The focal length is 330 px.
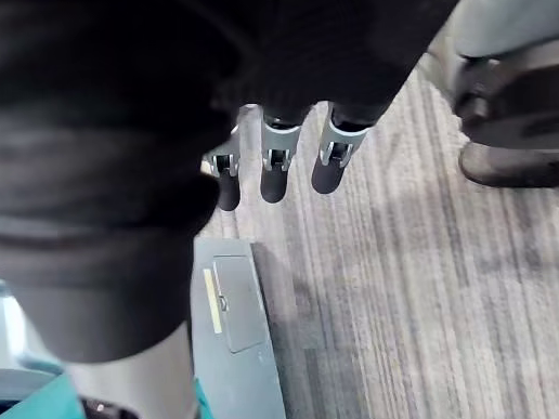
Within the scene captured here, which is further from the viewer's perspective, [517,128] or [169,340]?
[517,128]

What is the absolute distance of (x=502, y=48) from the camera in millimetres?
133

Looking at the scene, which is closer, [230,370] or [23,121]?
[23,121]

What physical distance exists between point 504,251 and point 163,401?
45.2cm

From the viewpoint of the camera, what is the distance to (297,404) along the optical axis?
0.535 m

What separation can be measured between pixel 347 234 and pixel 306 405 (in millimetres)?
291

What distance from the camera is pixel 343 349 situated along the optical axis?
19.65 inches

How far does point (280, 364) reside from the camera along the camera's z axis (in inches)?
21.76

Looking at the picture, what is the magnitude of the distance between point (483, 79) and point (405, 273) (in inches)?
14.14

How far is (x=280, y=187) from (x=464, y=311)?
0.370 meters

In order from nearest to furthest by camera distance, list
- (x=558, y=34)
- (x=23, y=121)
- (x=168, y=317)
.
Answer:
1. (x=23, y=121)
2. (x=168, y=317)
3. (x=558, y=34)

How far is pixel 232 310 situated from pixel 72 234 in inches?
18.16

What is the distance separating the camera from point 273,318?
22.30 inches

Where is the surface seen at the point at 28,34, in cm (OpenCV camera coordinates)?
(-2.4, -1.7, 3.1)

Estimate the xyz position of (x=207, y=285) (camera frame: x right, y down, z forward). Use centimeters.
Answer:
(-10.2, 10.8, 45.2)

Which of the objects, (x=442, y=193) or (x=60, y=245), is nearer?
(x=60, y=245)

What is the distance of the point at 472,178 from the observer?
0.419 metres

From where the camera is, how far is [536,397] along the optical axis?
1.250ft

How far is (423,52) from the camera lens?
0.072 metres

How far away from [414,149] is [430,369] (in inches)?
11.62

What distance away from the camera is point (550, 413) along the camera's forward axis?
0.374 meters

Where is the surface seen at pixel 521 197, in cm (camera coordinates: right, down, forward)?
(28.2, -1.3, 40.2)

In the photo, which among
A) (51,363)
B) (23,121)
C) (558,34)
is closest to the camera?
(23,121)
